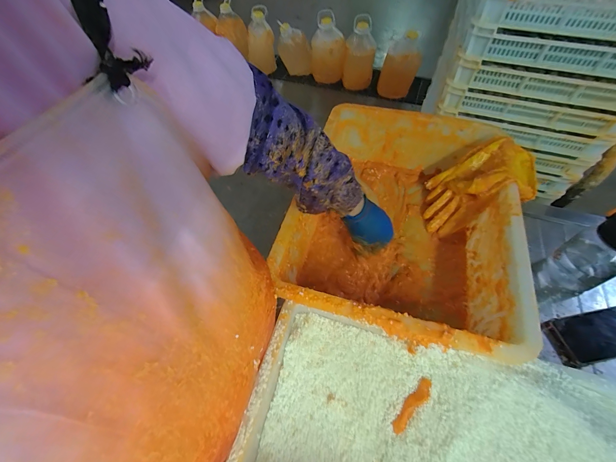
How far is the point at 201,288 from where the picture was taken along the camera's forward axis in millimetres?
232

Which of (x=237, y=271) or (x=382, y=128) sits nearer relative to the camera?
(x=237, y=271)

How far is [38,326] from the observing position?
138 mm

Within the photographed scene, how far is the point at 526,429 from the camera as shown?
0.347 metres

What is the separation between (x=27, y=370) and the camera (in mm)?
135

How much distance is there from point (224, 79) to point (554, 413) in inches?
21.59

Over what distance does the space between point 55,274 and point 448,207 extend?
0.686 m

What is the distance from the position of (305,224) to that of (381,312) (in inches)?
9.18

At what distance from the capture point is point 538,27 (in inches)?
26.29

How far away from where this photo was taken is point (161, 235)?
205 millimetres

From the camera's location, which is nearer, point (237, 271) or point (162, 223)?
point (162, 223)

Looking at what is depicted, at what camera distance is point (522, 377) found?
1.186 ft

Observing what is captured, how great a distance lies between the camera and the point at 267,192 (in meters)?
1.793

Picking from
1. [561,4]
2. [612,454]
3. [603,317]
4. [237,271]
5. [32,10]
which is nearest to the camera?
[32,10]

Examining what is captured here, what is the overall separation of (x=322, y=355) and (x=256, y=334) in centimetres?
16.3

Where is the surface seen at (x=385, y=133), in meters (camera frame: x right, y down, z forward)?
(0.209, -0.265, 0.757)

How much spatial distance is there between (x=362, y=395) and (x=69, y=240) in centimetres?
42.1

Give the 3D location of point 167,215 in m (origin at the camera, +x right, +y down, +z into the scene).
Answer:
(-0.107, -0.012, 0.213)

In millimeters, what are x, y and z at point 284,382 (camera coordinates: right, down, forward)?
(-35, 226, 415)

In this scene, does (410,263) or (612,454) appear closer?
(612,454)

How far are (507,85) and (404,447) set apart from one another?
33.29 inches

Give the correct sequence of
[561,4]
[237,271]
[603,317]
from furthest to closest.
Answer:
[561,4]
[603,317]
[237,271]

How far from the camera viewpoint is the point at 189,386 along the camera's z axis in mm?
214
